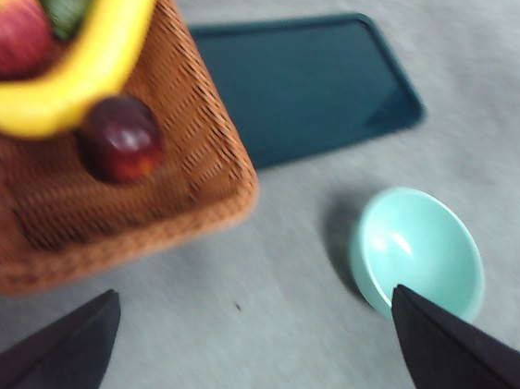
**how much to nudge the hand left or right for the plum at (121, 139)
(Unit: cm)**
left by 9.4 cm

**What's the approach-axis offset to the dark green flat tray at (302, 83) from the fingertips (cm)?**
approximately 36.4 cm

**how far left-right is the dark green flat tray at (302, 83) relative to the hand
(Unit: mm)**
right by 47 mm

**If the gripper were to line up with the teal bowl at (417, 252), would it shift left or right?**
right

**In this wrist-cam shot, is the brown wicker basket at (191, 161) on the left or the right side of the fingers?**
left

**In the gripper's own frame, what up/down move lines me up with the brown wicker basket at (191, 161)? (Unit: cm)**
down by 2.2 cm

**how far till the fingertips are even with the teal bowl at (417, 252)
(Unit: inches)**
approximately 10.6 in

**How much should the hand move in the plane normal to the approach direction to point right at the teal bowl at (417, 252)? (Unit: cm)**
right by 15.8 cm and down by 12.7 cm

